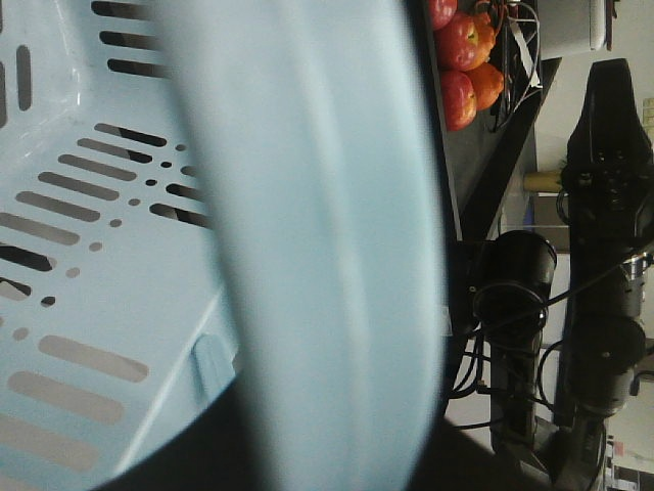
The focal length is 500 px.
farther from camera: point (176,292) or point (524,313)?
point (524,313)
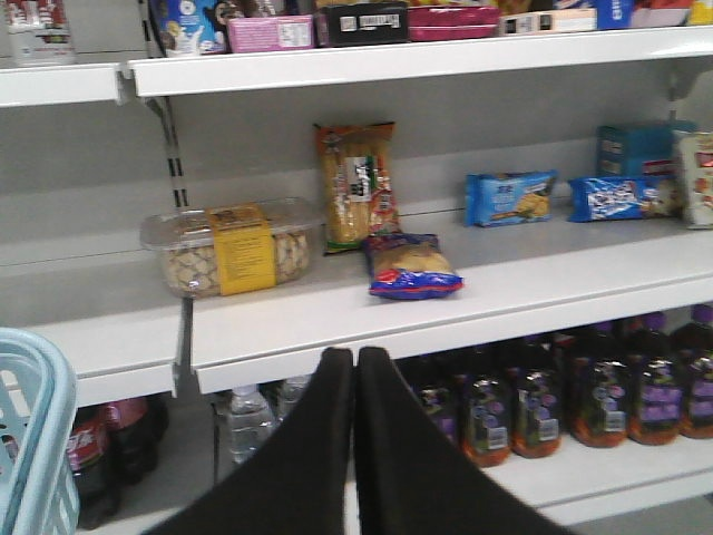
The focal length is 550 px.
farther from camera: point (623,225) or point (243,332)?
point (623,225)
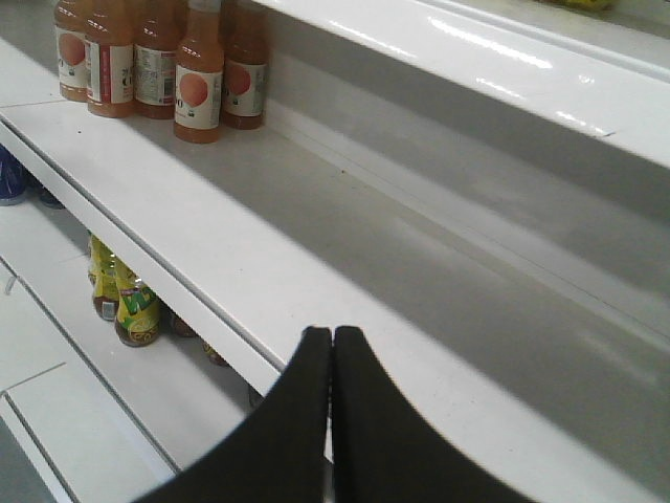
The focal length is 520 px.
farther from camera: point (53,257) or point (123,182)?
point (53,257)
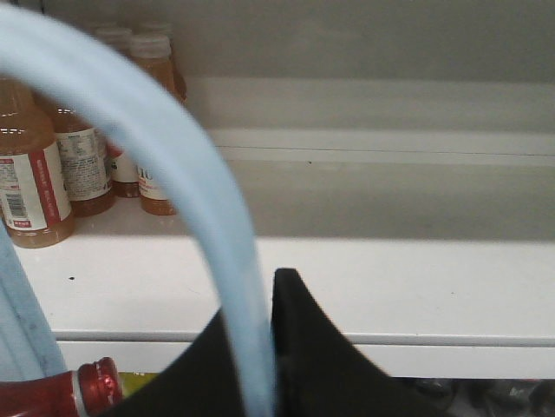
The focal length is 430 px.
farther from camera: point (388,100) or point (46,234)?
point (388,100)
